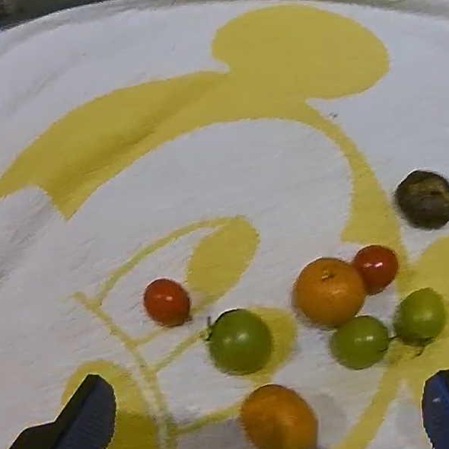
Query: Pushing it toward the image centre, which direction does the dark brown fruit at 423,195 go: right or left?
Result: left
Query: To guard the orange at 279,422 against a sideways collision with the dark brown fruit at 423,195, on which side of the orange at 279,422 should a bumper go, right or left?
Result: right
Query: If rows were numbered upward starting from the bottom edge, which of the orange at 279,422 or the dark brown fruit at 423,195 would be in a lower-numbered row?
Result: the orange
